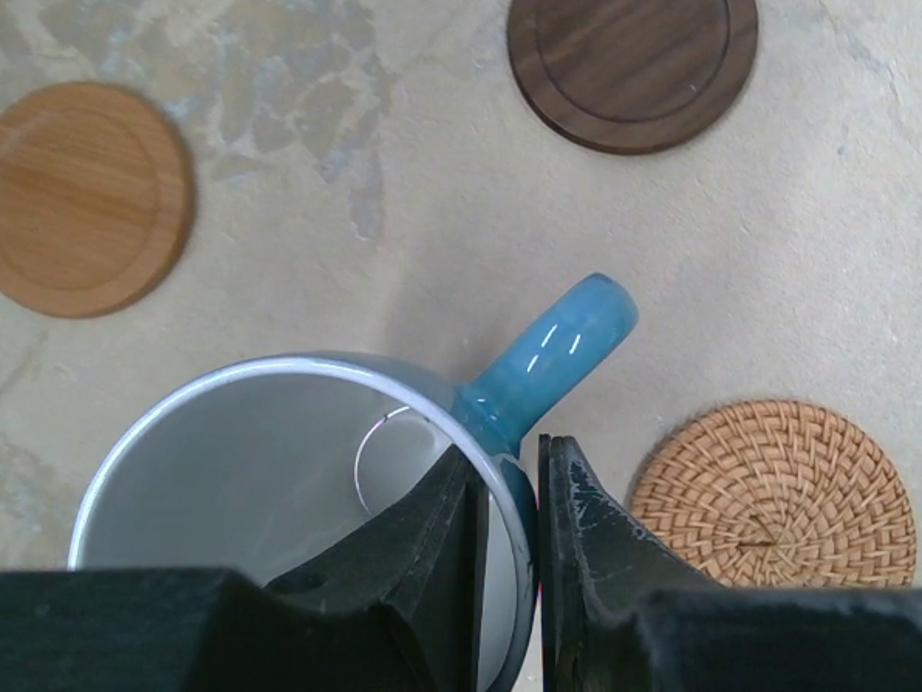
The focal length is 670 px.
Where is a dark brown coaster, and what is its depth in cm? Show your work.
Pixel: (631, 33)
Edge pixels: (511, 58), (752, 58)
Size in pixels = 752 - 511 = 241 px
Actual size: about 8.6 cm
Distance = focal length * actual size / size in pixels = 670 * 8.6 / 241 = 23.9 cm
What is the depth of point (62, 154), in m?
0.250
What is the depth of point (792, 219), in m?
0.238
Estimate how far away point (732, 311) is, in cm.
23.8
